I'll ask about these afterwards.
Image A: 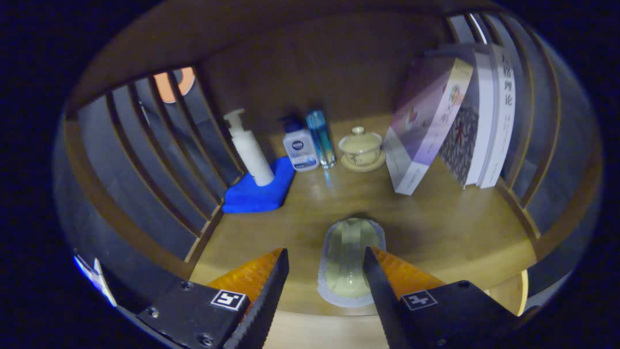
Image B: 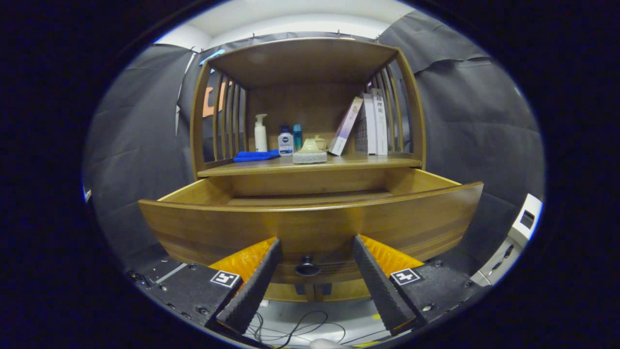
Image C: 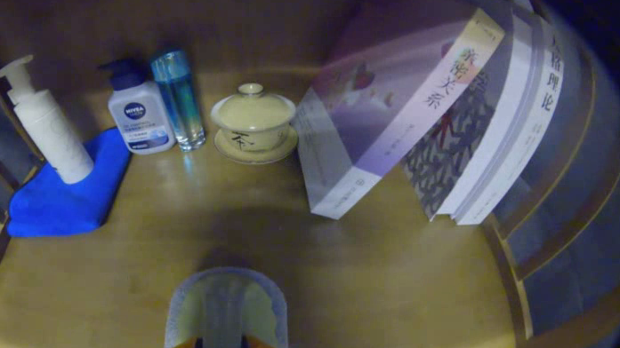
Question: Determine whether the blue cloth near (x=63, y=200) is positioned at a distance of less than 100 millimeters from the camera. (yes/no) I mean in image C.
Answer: no

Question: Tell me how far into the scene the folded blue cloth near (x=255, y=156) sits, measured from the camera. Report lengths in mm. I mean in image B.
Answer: 493 millimeters

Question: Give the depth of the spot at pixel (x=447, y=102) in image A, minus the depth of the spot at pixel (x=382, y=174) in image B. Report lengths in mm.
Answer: -296 millimeters

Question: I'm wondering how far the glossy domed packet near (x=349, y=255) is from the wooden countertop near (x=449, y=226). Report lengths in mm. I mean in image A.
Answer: 150 millimeters

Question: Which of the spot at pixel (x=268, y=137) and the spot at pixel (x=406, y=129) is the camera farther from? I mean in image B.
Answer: the spot at pixel (x=406, y=129)

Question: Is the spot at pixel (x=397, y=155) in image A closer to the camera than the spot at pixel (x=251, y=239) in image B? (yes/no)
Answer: no

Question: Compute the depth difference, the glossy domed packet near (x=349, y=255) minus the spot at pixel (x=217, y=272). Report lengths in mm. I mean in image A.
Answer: -68 millimeters

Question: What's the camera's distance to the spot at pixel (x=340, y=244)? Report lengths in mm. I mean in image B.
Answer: 142 millimeters

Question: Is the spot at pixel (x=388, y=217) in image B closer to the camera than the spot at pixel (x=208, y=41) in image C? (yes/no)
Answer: yes

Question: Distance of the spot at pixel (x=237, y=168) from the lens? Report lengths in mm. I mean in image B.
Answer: 320 millimeters

